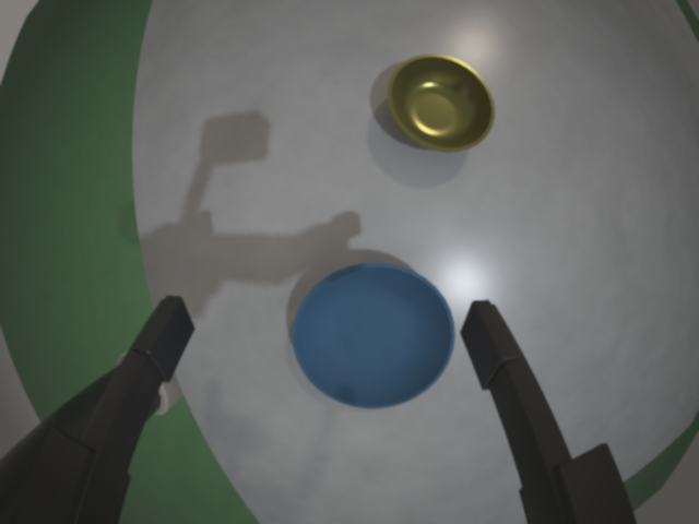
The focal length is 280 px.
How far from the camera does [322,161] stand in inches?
8.29

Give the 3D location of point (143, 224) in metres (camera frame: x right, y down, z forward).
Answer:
(-0.215, -0.039, 0.230)

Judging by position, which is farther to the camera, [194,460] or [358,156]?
[194,460]

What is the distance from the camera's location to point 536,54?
17.6 centimetres

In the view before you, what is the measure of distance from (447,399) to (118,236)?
1341 millimetres

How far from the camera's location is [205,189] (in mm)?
220

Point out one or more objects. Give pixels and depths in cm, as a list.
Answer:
- bowl (374, 335): 22.6 cm

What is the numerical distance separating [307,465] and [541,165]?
404 mm

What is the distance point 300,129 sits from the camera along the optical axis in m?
0.21

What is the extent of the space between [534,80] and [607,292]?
236 millimetres

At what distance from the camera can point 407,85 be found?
0.613 ft

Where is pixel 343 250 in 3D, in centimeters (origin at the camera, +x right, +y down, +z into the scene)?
(-0.5, -0.9, 22.1)

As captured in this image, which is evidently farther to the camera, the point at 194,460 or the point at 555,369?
the point at 194,460

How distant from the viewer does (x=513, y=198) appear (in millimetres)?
204

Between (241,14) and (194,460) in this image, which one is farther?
(194,460)

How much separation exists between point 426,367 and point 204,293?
0.21 metres

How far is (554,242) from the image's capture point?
0.21m

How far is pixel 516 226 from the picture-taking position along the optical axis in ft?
0.68
